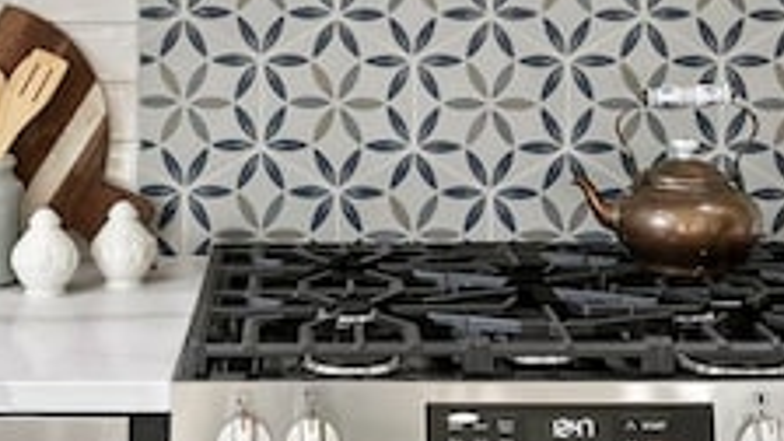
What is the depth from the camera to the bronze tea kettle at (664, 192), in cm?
223.0
